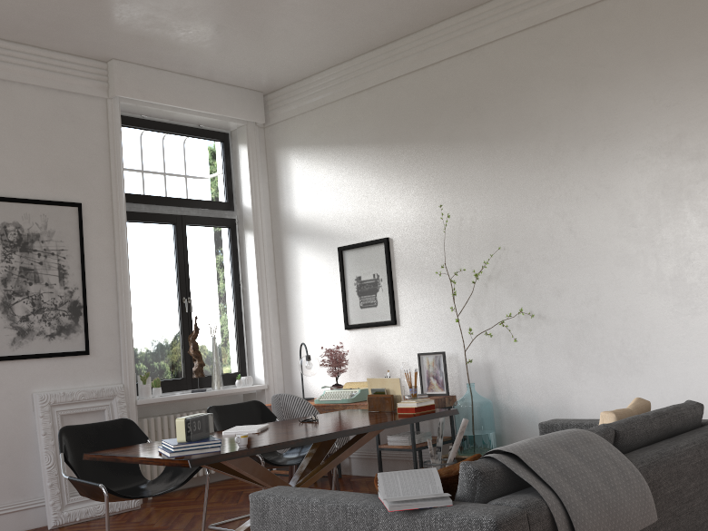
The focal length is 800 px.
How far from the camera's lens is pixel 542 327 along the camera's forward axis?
254 inches

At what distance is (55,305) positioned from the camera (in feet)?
21.8

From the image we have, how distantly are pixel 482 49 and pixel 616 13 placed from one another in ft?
3.84

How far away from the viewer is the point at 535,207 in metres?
6.50

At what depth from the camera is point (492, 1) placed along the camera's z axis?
6.76 m

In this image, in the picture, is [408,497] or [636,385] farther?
[636,385]

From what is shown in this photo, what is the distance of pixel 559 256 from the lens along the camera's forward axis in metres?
6.35

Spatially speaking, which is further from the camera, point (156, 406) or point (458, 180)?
point (156, 406)

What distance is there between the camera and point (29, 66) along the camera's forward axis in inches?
264

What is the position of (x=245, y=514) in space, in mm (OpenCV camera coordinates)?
(-844, 1932, 6235)

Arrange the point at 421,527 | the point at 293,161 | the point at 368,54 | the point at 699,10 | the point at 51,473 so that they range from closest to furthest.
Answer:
the point at 421,527
the point at 699,10
the point at 51,473
the point at 368,54
the point at 293,161

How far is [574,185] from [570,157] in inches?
8.8

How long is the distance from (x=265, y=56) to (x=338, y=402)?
3.28 meters

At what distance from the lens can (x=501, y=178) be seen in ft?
22.0

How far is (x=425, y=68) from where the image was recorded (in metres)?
7.26

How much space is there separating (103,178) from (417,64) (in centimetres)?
302

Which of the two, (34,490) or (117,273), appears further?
(117,273)

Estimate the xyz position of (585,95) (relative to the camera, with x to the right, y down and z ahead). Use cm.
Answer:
(176, -130, 623)

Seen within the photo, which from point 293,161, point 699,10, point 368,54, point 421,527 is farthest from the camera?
point 293,161

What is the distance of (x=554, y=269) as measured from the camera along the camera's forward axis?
6.38 metres

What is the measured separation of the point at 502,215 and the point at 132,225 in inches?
137

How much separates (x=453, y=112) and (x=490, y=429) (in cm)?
271

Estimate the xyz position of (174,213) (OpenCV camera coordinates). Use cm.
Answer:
(-180, -52, 800)
